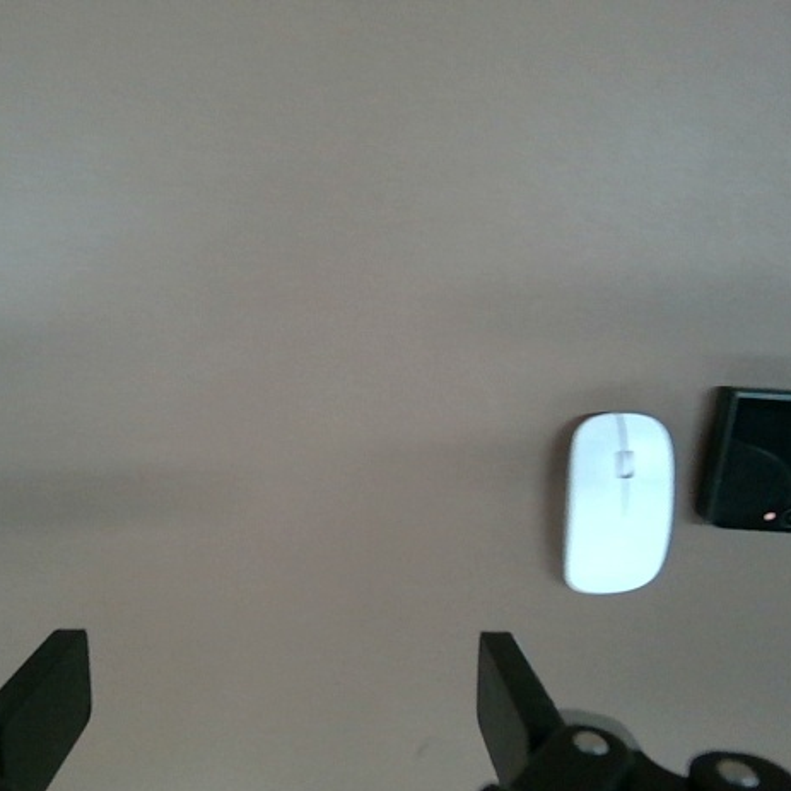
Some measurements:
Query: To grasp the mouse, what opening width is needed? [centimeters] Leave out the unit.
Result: 6.0
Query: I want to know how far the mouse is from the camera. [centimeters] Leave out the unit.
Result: 37.4
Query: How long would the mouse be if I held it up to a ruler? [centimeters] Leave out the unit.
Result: 10.8
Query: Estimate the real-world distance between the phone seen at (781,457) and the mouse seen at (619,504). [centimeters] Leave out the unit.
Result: 10.2
